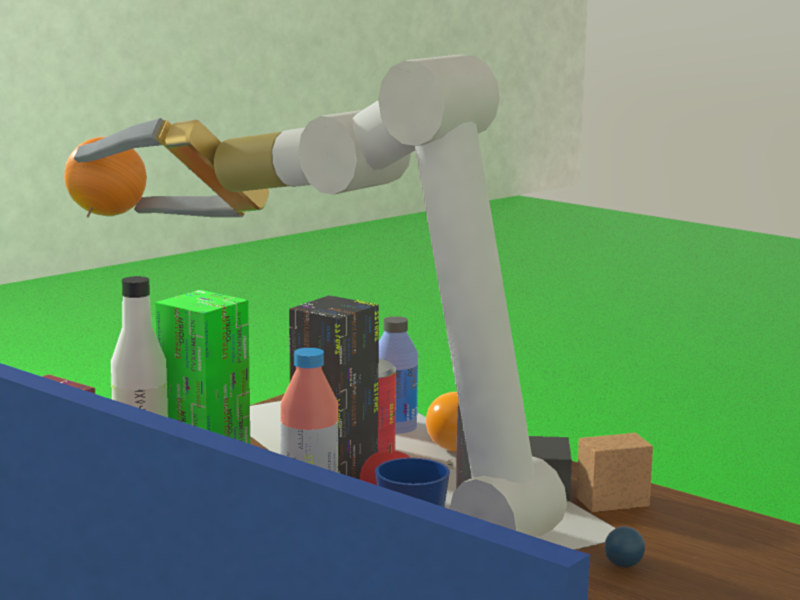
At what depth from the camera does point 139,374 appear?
159.8 cm

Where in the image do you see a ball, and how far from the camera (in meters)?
(624, 546), 1.428 meters

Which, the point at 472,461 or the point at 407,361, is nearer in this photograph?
the point at 472,461

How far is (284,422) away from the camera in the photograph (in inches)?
59.59

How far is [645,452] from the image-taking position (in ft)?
5.18

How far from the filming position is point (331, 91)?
19.928 feet

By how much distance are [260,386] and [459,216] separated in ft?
10.06

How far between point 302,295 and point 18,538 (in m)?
4.07

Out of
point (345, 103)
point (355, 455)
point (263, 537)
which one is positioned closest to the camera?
point (263, 537)

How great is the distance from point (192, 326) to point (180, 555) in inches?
27.33

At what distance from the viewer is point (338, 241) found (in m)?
5.96

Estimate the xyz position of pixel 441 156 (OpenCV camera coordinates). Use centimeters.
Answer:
(3.1, -10.8, 111.1)

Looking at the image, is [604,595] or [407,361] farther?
[407,361]

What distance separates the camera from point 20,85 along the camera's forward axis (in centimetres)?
512.0

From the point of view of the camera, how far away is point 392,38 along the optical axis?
6.24 m

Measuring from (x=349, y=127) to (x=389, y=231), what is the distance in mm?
4977

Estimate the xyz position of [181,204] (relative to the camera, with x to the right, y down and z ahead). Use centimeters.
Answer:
(-20.7, -9.0, 139.6)

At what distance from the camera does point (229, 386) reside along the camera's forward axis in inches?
64.84
